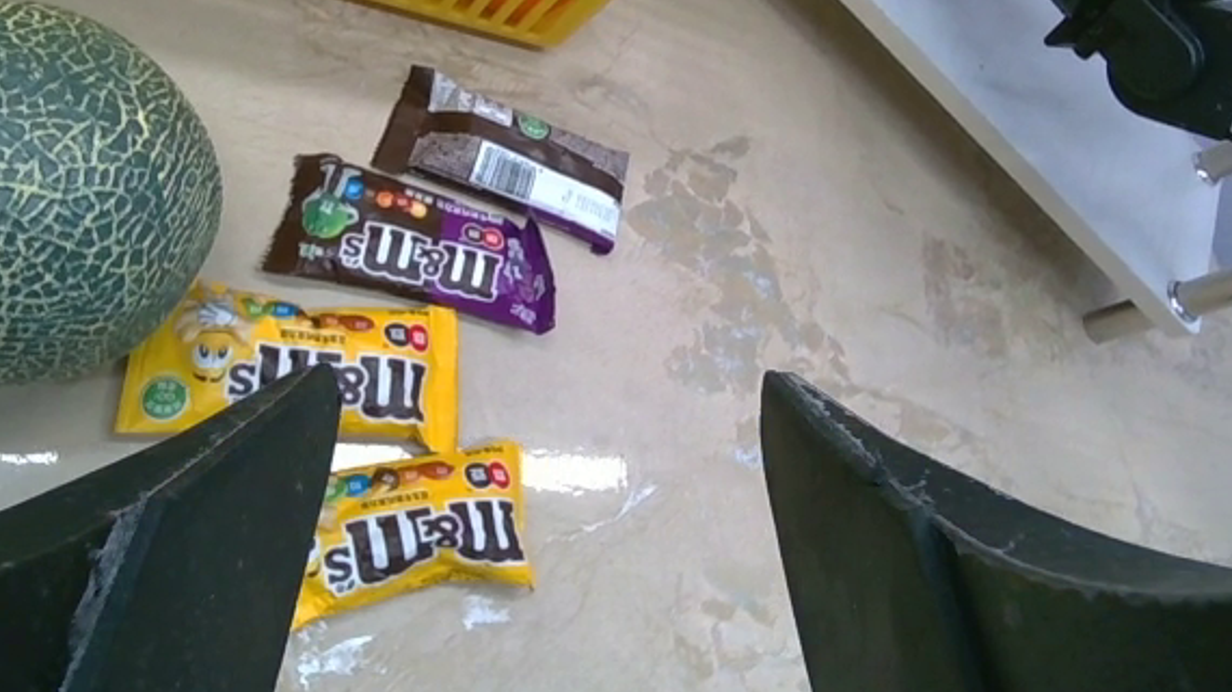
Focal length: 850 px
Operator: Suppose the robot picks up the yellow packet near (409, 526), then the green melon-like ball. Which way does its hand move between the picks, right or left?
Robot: left
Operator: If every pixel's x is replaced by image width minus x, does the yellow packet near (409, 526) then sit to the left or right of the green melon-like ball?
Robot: left
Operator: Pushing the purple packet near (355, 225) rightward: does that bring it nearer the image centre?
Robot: yes
